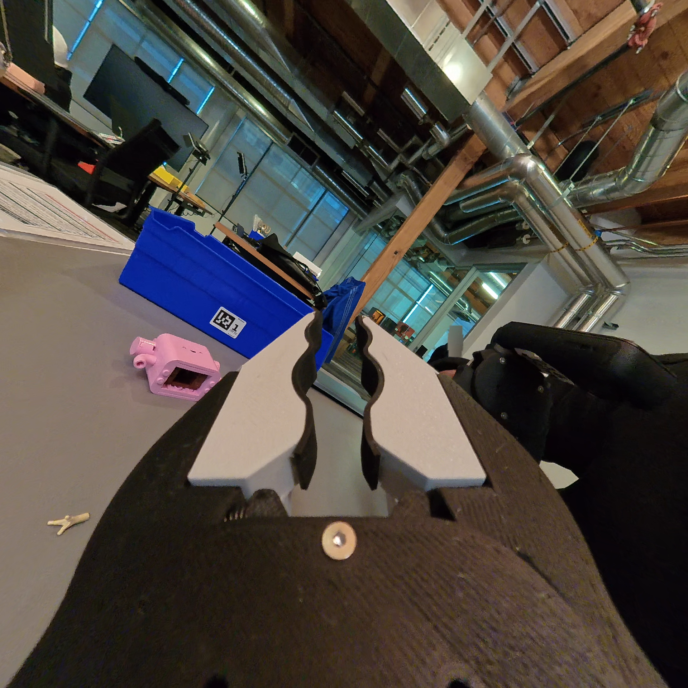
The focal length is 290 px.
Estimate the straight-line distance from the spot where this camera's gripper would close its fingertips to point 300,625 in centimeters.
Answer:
12.4

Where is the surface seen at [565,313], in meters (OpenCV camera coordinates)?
(2.227, -0.311, 2.901)

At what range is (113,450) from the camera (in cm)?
16.9

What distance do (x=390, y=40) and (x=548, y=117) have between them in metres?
1.648

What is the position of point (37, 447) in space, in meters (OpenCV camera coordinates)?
(-0.153, 0.051, 0.144)

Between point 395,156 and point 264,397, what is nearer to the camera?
point 264,397

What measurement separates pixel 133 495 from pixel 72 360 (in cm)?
21.0

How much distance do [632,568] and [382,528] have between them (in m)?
0.347

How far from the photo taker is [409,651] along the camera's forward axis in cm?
3.9

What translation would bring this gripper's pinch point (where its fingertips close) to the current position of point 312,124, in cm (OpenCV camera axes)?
(-51.4, -354.6, 453.0)

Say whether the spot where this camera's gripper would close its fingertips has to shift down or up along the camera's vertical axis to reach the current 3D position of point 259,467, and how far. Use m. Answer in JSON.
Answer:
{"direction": "down", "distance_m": 0.042}

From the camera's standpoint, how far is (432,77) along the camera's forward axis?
2219mm

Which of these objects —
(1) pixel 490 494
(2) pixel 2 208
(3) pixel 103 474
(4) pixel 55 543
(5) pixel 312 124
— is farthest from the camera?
(5) pixel 312 124

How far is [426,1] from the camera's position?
1.986 metres

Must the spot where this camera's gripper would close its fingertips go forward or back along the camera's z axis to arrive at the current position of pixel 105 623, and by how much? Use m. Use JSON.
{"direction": "back", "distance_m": 0.111}

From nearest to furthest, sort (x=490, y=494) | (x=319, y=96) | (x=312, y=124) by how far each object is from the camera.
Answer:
1. (x=490, y=494)
2. (x=319, y=96)
3. (x=312, y=124)

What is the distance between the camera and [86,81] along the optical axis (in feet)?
15.439

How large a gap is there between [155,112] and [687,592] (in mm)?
6721

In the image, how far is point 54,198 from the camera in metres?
0.468

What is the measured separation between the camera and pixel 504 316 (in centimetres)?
308.5

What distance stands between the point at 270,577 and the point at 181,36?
7243mm

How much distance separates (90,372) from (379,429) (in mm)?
232

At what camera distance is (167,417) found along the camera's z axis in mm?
220

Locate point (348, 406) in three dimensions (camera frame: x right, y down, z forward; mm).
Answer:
(8, 114, 530)

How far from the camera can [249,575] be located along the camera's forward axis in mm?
46

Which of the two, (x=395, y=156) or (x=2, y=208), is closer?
(x=2, y=208)

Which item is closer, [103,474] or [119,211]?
[103,474]
